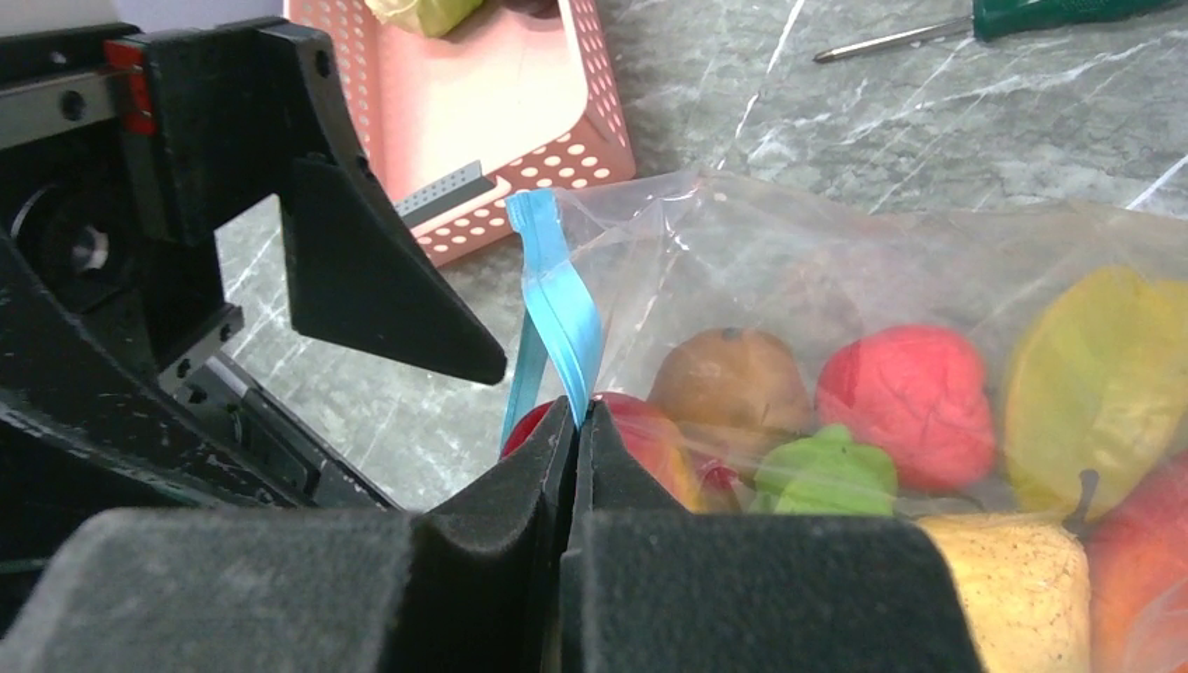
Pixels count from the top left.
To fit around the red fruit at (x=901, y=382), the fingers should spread 6 cm.
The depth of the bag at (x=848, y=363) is 24 cm.
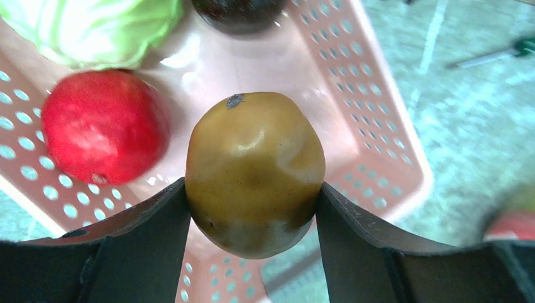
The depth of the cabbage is 13 cm.
